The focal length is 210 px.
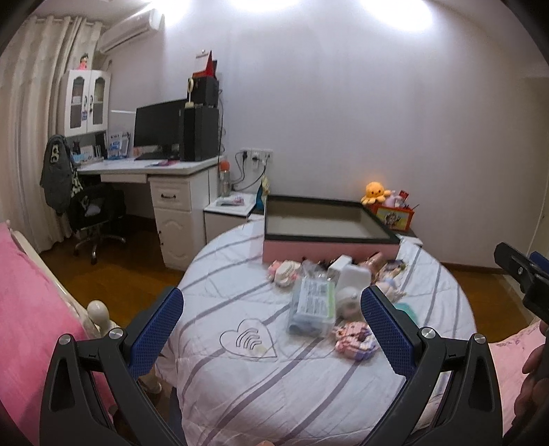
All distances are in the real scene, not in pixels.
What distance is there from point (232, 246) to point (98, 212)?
1543 millimetres

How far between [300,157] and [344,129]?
388mm

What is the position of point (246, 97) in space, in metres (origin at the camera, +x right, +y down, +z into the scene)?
(-0.203, -0.922, 1.373)

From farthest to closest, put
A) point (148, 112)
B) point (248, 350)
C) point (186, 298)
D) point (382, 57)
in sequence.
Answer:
point (148, 112)
point (382, 57)
point (186, 298)
point (248, 350)

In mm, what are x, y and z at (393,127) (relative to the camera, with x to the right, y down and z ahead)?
(864, -694, 1272)

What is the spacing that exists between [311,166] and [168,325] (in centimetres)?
152.1

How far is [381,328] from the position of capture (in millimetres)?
81

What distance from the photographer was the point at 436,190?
4.488 ft

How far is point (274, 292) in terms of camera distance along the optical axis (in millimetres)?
317

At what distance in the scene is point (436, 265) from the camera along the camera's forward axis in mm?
399

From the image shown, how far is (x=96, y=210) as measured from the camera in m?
1.25

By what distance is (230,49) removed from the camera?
1225 mm

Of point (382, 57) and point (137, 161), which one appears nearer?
point (382, 57)

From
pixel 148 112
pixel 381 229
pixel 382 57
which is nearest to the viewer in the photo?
pixel 381 229

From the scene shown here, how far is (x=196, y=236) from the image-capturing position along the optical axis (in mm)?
1298

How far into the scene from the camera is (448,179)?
130.4 centimetres

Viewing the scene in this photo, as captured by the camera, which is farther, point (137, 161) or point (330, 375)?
point (137, 161)

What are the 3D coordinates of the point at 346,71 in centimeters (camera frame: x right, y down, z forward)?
(51.6, -107.0, 117.8)

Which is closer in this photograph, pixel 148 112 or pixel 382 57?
pixel 382 57

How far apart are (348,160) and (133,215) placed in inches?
85.93

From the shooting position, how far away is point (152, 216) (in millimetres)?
1929

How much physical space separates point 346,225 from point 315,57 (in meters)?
1.33

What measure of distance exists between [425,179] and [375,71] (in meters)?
0.90
